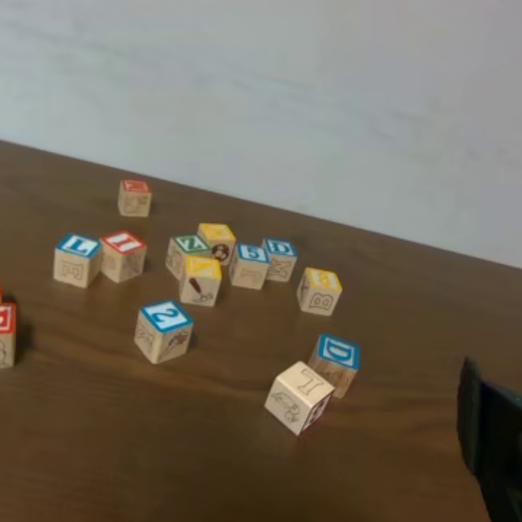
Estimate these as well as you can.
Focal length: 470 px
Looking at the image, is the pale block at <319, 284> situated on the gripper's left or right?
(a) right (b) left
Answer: a
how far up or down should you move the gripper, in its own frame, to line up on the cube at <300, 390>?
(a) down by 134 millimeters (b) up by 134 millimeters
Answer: a
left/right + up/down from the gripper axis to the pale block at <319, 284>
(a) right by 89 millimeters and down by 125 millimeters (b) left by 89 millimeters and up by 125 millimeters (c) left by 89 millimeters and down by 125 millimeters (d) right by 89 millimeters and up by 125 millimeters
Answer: a
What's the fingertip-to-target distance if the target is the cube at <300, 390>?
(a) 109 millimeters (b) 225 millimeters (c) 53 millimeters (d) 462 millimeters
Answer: b
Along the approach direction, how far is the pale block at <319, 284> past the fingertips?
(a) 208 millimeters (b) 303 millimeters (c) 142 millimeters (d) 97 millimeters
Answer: b
